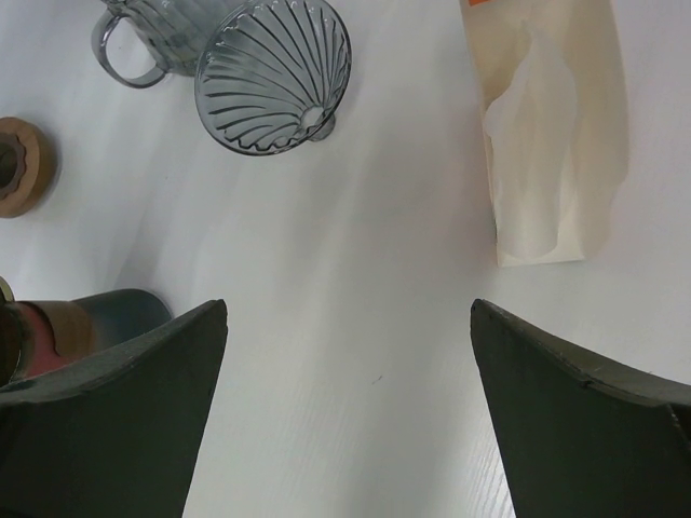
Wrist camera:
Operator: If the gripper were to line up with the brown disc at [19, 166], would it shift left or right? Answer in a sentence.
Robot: Pretty sure it's left.
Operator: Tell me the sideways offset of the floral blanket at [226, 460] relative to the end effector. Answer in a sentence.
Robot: This photo doesn't show any floral blanket.
